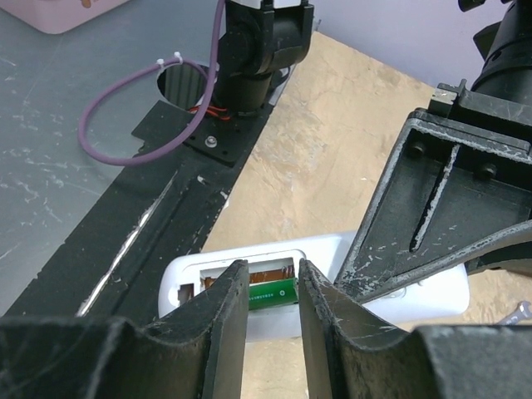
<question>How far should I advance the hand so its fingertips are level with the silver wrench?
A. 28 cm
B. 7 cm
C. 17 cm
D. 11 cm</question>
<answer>D. 11 cm</answer>
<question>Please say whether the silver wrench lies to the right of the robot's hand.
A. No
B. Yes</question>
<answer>B. Yes</answer>
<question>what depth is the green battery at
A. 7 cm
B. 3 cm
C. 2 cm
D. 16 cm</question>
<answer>D. 16 cm</answer>
